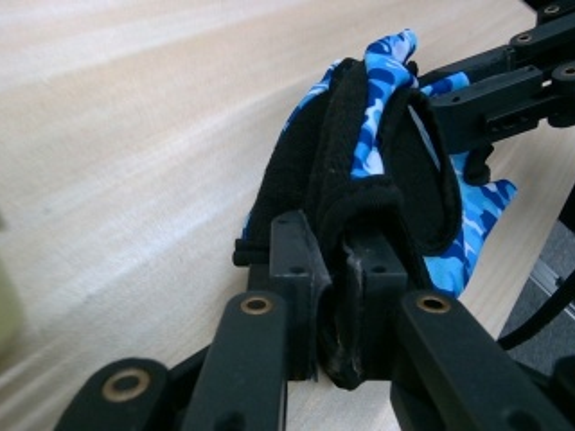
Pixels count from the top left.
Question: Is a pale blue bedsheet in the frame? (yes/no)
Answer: no

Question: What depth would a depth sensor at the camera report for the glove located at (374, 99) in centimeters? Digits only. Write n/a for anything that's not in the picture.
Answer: 9.8

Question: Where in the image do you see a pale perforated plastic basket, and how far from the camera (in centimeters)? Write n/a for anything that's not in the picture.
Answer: n/a

